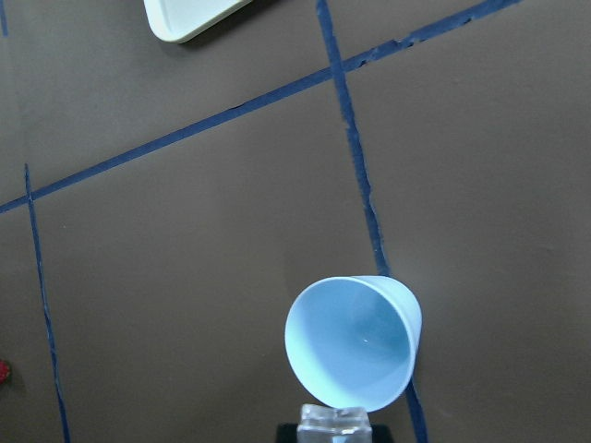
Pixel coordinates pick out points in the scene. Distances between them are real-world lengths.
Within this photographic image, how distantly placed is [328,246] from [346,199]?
4.0 cm

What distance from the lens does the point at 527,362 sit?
276 millimetres

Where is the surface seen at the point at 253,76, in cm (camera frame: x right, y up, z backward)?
(-3.7, 12.3, -36.4)

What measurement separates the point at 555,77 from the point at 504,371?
0.193 m

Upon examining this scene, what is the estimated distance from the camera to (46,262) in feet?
1.601

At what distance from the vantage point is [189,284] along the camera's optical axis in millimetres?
398

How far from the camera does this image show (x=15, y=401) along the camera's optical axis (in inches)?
20.30

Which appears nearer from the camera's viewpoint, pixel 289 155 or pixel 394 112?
pixel 394 112

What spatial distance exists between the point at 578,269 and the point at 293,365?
0.610ft

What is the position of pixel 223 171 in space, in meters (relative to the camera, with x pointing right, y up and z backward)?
(-0.065, 0.044, -0.380)

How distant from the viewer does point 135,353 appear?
0.429 meters

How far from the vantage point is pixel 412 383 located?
0.310 meters

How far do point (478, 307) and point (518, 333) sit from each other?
2.8 cm

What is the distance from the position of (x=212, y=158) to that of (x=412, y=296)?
0.685 ft

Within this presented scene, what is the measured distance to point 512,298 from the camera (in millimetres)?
280

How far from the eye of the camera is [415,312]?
0.283 metres

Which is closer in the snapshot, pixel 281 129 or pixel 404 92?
pixel 404 92

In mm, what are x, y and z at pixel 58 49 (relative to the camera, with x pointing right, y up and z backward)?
(-265, 191, -474)

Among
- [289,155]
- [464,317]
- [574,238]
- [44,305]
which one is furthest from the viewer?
[44,305]

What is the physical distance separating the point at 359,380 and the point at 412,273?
8.5cm

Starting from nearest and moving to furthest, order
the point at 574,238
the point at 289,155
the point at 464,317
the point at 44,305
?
the point at 574,238 → the point at 464,317 → the point at 289,155 → the point at 44,305

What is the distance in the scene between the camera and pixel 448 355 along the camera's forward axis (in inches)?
11.72

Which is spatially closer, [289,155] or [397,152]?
[397,152]
